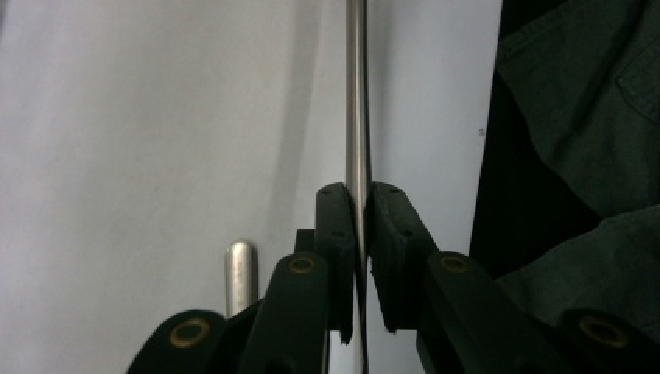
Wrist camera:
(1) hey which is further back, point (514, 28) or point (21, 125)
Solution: point (514, 28)
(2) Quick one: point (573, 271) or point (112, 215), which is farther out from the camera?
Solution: point (573, 271)
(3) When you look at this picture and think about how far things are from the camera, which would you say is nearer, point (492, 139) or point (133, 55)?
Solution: point (133, 55)
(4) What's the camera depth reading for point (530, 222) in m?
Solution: 0.204
